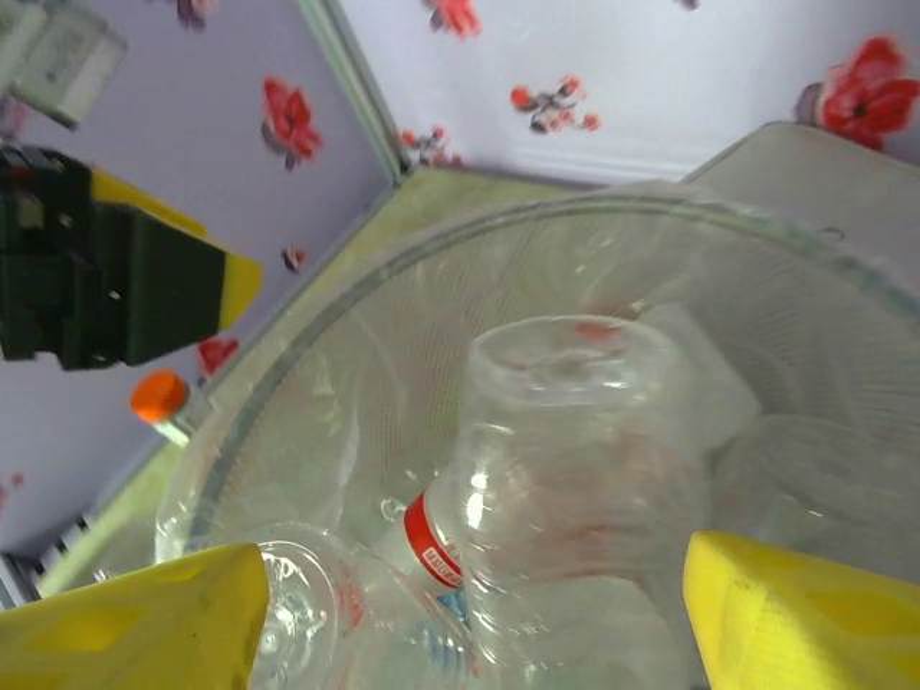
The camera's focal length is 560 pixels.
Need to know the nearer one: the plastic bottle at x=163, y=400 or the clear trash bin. the clear trash bin
